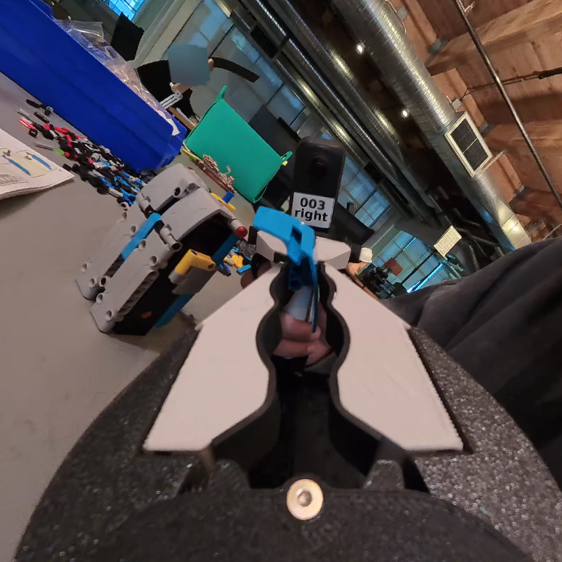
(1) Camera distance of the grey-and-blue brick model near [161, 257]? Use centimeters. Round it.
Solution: Its depth is about 20 centimeters.
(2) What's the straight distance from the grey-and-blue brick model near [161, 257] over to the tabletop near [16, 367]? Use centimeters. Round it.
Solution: ~9 centimeters
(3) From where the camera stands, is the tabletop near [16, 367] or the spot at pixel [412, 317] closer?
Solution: The tabletop near [16, 367], I think.
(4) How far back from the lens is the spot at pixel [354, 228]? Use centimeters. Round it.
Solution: Its depth is about 160 centimeters.
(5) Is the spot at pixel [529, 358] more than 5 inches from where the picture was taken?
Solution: Yes.
